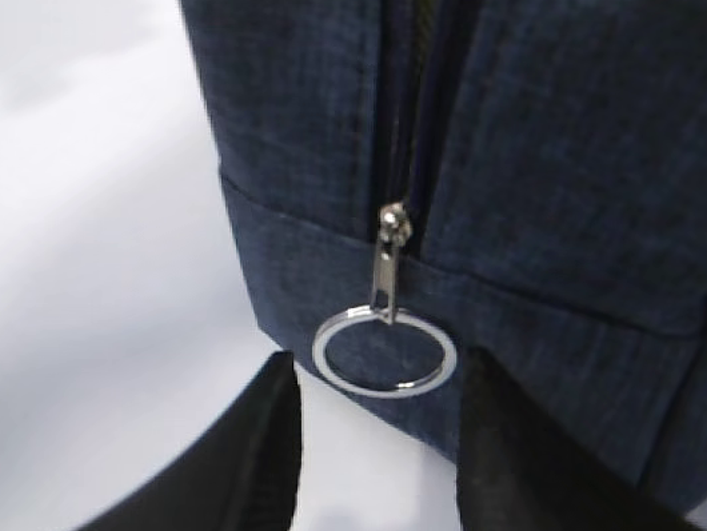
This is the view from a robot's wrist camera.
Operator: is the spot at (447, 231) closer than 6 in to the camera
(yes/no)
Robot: yes
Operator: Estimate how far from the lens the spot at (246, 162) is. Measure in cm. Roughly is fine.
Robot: Estimated at 13 cm.
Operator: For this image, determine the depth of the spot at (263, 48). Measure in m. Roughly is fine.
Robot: Close to 0.11 m.
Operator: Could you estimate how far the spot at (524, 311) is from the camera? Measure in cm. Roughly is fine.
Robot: The spot at (524, 311) sits about 11 cm away.
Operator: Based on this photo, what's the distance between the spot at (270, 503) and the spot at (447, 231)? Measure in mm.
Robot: Looks like 50 mm.
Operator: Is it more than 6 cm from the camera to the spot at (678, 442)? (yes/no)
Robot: yes
